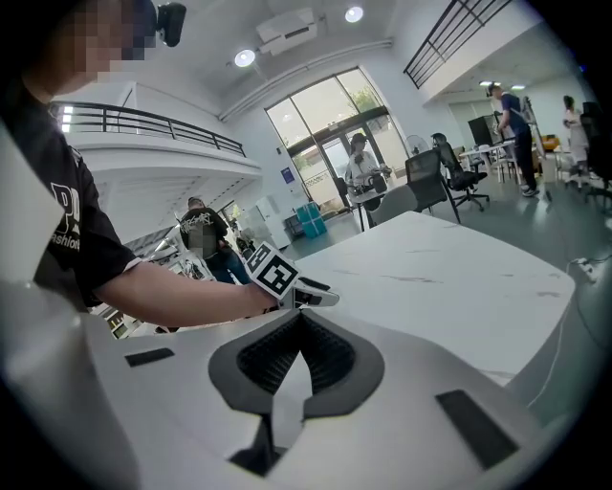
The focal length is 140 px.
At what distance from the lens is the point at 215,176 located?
272.0 cm

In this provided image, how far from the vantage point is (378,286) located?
13.50 inches

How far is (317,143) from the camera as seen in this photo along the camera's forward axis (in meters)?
4.005

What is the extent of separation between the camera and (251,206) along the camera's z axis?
4.866 m

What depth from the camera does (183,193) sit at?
9.604ft

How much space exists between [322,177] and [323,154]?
0.730 metres

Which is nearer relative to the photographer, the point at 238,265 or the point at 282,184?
the point at 238,265

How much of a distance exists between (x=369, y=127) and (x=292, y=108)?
2565mm

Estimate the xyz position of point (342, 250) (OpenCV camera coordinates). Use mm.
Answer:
(176, 42, 638)

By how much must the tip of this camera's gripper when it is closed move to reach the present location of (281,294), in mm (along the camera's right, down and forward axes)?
(-31, 39, 132)

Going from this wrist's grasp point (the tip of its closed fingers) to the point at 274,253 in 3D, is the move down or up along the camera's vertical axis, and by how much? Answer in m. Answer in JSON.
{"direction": "up", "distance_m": 0.033}

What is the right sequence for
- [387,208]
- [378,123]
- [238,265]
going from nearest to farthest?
[387,208]
[238,265]
[378,123]

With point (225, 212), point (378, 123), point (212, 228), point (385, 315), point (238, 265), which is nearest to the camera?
point (385, 315)

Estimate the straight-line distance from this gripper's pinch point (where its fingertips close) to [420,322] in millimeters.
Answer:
256

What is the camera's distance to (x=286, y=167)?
4.311 meters

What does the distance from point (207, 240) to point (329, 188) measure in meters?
3.944

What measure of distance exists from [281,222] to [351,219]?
2099 mm

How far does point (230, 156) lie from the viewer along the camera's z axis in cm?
288.1

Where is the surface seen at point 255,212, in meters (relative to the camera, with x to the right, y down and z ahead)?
(-1.541, -0.900, 4.464)

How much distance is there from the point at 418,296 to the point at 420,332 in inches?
3.45

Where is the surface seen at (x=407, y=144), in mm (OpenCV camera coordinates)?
(2909, -2685, 3076)

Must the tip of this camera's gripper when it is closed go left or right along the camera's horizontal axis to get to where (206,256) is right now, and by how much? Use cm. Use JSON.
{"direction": "left", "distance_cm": 107.3}

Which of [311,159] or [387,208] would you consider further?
[311,159]

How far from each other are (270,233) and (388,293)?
4527 mm

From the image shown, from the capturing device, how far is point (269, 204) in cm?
437.4

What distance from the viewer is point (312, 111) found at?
3.689m

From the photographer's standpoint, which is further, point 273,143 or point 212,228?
point 273,143
